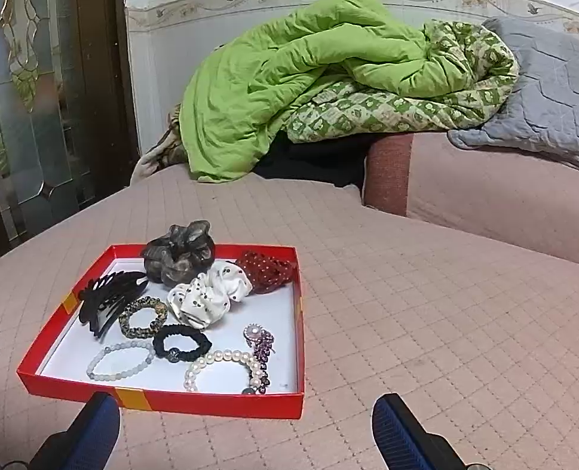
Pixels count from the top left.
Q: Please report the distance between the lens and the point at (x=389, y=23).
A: ~75.9 cm
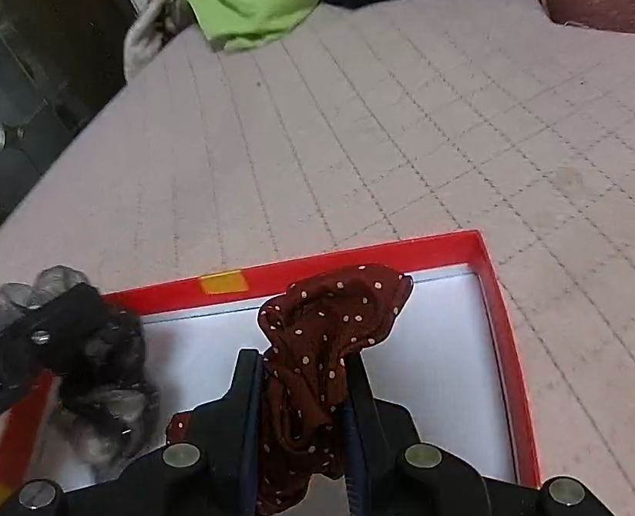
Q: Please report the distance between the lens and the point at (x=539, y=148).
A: ~28.3 cm
